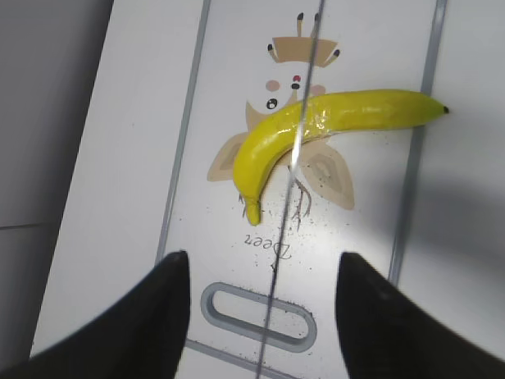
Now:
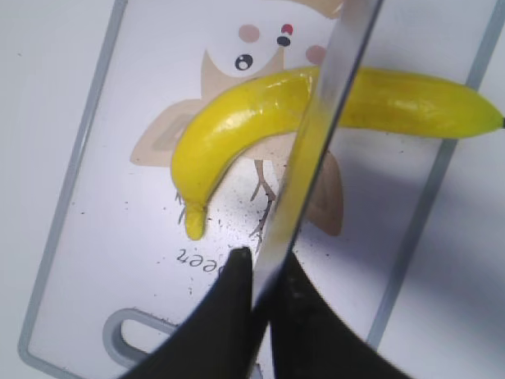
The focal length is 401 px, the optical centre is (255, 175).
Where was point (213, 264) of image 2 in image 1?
[269, 242]
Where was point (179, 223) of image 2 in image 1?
[243, 216]
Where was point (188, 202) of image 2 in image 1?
[247, 198]
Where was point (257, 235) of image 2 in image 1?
[296, 217]
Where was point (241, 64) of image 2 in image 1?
[270, 105]
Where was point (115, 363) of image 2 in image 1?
[211, 324]
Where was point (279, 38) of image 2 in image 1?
[292, 85]
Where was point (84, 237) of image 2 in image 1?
[183, 236]
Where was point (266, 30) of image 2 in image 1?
[283, 82]
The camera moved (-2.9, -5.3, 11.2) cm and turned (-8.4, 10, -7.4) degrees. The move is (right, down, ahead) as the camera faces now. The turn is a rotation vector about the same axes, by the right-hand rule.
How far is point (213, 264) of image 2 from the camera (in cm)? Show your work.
Same point in image 1: (269, 242)
Lens distortion: small
Corrected for the turn = (269, 242) rotated by (8.4, -10, 7.4) degrees = (194, 180)
Disparity in y = 180 − 264 = -84 px
Pixels from centre = 180 − 175 = 5 px
Depth = (focal length × move down − pixels from centre × move ahead) / disparity = (401 × (-5.3) − 5 × 11.2) / (-84) = (-2125.3 − 56) / (-84) = -2181.3 / (-84) = 26.0 cm
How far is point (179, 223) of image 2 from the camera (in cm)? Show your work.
Same point in image 1: (243, 216)
Lens distortion: small
Corrected for the turn = (243, 216) rotated by (8.4, -10, 7.4) degrees = (171, 151)
Disparity in y = 151 − 223 = -72 px
Pixels from centre = 151 − 175 = -24 px
Depth = (focal length × move down − pixels from centre × move ahead) / disparity = (401 × (-5.3) − (-24) × 11.2) / (-72) = (-2125.3 − (-268.8)) / (-72) = -1856.5 / (-72) = 25.8 cm
